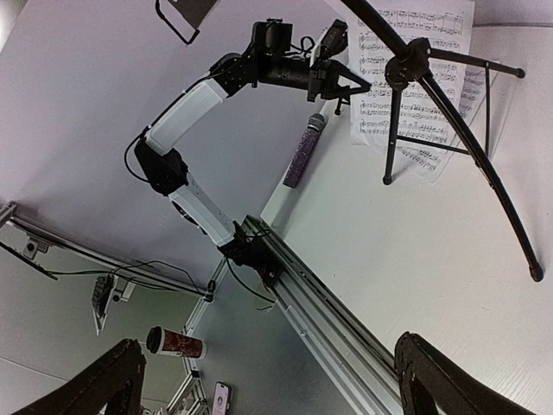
depth from camera for the red cup at column 177, row 343
(Unit: centimetres) Digits only.

82.4

what is distance of the point at column 419, row 371 to the camera
(Unit: centimetres) Digits only.

7.5

What's the distance to the point at column 130, row 358 from the camera position in centimetres? Digits only.

8.5

